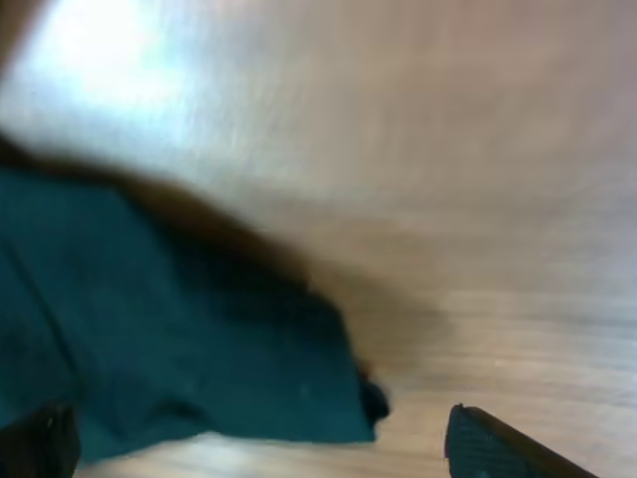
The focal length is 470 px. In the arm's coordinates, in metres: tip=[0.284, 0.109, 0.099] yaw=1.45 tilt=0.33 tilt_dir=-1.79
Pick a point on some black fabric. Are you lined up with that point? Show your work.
Black fabric: at (10, 295)
Where the gripper would land: (351, 239)
Offset right in the image ≈ -0.177 m
Offset up in the image ≈ -0.049 m
Image right, in the arm's axes = (cos(yaw), sin(yaw)) = (cos(1.45), sin(1.45)) = (0.121, 0.993)
Image up, in the arm's axes = (-sin(yaw), cos(yaw)) = (-0.993, 0.121)
Move = offset right * image right + offset up * image up = -0.177 * (0.121, 0.993) + (-0.049) * (-0.993, 0.121) = (0.027, -0.182) m
Target = tip + move = (0.284, 0.109) + (0.027, -0.182) = (0.311, -0.073) m
Length of the move = sqrt(0.027^2 + (-0.182)^2) = 0.184 m
Lined up (within 0.02 m)? 0.184 >= 0.02, so no
